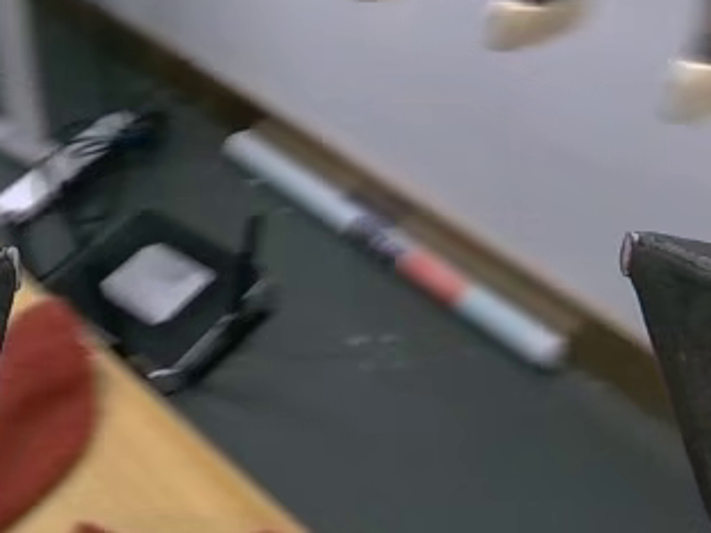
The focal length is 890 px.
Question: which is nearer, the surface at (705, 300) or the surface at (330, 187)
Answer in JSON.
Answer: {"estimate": "surface at (705, 300)"}

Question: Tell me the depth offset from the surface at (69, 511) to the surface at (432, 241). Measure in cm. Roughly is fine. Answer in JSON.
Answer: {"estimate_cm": 95}

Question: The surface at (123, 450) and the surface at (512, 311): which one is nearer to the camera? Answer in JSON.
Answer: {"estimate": "surface at (123, 450)"}

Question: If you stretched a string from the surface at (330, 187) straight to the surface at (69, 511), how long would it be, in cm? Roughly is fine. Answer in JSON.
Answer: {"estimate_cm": 103}

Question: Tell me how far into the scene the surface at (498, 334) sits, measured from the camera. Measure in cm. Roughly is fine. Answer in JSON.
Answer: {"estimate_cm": 118}

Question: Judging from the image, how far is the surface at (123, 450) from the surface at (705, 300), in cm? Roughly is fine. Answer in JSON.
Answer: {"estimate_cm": 26}

